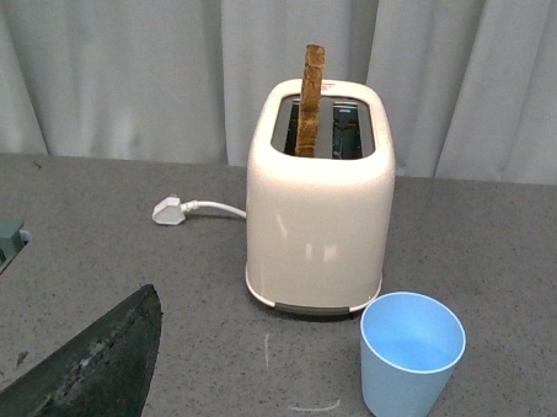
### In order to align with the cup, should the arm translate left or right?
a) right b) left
a

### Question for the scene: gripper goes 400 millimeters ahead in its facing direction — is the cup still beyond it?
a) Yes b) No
b

